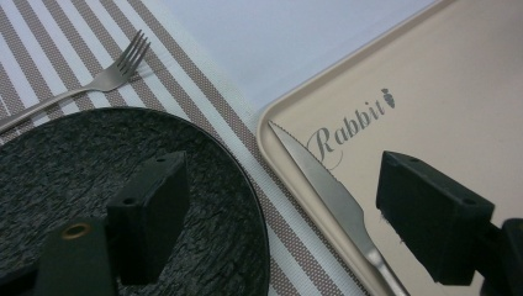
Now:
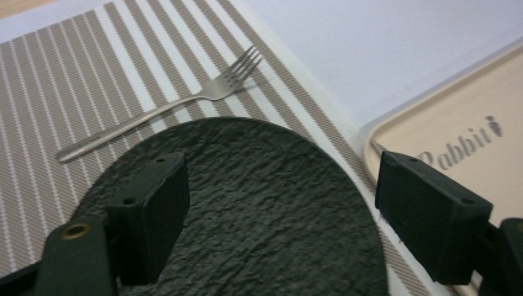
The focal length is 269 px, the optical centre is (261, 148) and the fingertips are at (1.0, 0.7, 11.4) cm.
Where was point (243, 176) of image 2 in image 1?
[130, 169]
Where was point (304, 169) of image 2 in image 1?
[193, 155]
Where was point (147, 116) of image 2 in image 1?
[28, 113]
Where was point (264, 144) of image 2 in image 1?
[150, 133]
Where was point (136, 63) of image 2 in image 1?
[17, 55]
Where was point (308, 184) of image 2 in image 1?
[197, 170]
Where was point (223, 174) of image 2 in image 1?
[109, 168]
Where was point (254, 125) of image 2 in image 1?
[140, 114]
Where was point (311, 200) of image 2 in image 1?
[199, 186]
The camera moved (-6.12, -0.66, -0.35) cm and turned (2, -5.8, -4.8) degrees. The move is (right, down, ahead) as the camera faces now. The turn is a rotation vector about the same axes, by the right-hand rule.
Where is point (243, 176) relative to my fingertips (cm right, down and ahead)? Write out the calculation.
In image 1: (130, 169)
Lens distortion: small
With the camera's turn undone = (130, 169) rotated by (-2, 5.8, 4.8) degrees = (160, 168)
Parallax in x = 160 - 243 = -83 px
Pixels from centre = 160 - 261 = -101 px
Depth = (focal length × move right - pixels from centre × move ahead) / parallax = (269 × (-6.12) - (-101) × (-0.35)) / (-83) = (-1646.28 - 35.35) / (-83) = -1681.63 / (-83) = 20.3 cm
Right of the camera = (x - centre x) × depth / focal length = (243 - 261) × 20.3 / 269 = -1.4 cm
Down from the camera = (y - centre y) × depth / focal length = (176 - 148) × 20.3 / 269 = 2.1 cm
From the fingertips = (right, down, depth) - fingertips = (-1.4, 2.1, 20.3) - (1.0, 0.7, 11.4) = (-2.4, 1.4, 8.9) cm
Between the fingers? no
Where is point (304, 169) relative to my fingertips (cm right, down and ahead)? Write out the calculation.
In image 1: (193, 155)
Lens distortion: small
With the camera's turn undone = (193, 155) rotated by (-2, 5.8, 4.8) degrees = (221, 160)
Parallax in x = 221 - 304 = -83 px
Pixels from centre = 221 - 261 = -40 px
Depth = (focal length × move right - pixels from centre × move ahead) / parallax = (269 × (-6.12) - (-40) × (-0.35)) / (-83) = (-1646.28 - 14) / (-83) = -1660.28 / (-83) = 20.0 cm
Right of the camera = (x - centre x) × depth / focal length = (304 - 261) × 20.0 / 269 = 3.2 cm
Down from the camera = (y - centre y) × depth / focal length = (169 - 148) × 20.0 / 269 = 1.6 cm
From the fingertips = (right, down, depth) - fingertips = (3.2, 1.6, 20.0) - (1.0, 0.7, 11.4) = (2.2, 0.9, 8.6) cm
Between the fingers? no
